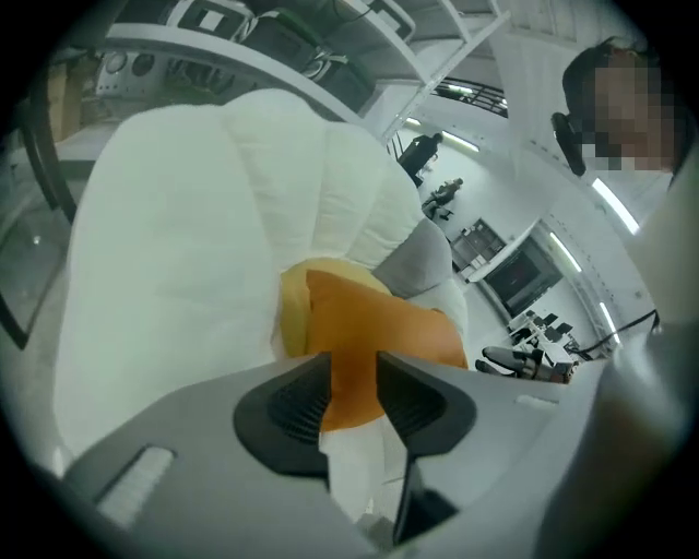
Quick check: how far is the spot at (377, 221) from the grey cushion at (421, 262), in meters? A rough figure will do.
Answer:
Looks like 0.21 m.
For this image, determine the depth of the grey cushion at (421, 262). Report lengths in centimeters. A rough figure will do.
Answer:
It's roughly 53 cm from the lens.
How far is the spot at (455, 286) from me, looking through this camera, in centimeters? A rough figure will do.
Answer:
It's roughly 57 cm from the lens.
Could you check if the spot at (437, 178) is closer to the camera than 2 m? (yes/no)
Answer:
no
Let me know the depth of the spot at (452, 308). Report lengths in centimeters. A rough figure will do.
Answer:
That's 47 cm.
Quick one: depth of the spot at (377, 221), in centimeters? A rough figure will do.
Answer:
47 cm from the camera.
